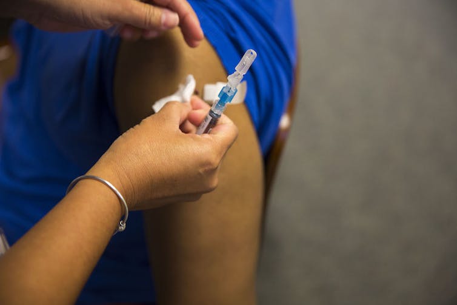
please estimate depth for the silver bangle bracelet at (113, 189)
(A) 2.36 meters
(B) 1.10 meters
(C) 0.51 meters
(D) 0.24 meters
(C)
Is the syringe at (226, 93) more distant from the camera than 0.3 meters?
(A) Yes
(B) No
(A)
Tell me the distance between the silver bangle bracelet at (113, 189) and the syringe at (226, 93).
(A) 0.30 meters
(B) 0.15 meters
(C) 0.21 meters
(D) 0.10 meters
(B)
camera to the surface at (54, 228) distance pls
(A) 0.09 meters
(B) 0.27 meters
(C) 0.48 meters
(D) 0.15 meters
(C)
Estimate the camera's range to the surface at (30, 252).
(A) 0.27 meters
(B) 0.47 meters
(B)
Now find how far the surface at (162, 70) is from the surface at (54, 228).
(A) 0.14 meters
(B) 0.40 meters
(C) 0.08 meters
(D) 0.23 meters
(D)
Please give distance of the surface at (30, 252) from the surface at (206, 254).
(A) 0.37 meters
(B) 0.25 meters
(B)
Can you tell if the surface at (206, 254) is more than 1 meter away from the camera?
(A) Yes
(B) No
(B)
